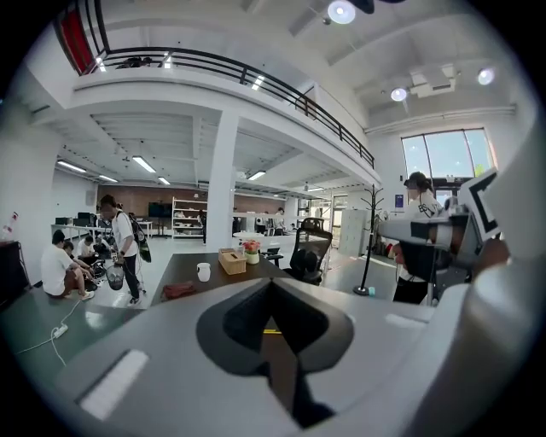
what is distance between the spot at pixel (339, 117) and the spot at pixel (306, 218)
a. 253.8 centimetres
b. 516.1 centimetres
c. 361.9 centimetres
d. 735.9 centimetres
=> c
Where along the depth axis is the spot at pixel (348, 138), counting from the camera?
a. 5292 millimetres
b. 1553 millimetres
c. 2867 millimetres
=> c
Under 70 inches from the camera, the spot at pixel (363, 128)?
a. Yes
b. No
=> b
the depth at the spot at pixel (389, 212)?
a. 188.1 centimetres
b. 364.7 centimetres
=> b
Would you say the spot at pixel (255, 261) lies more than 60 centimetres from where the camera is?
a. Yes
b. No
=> a
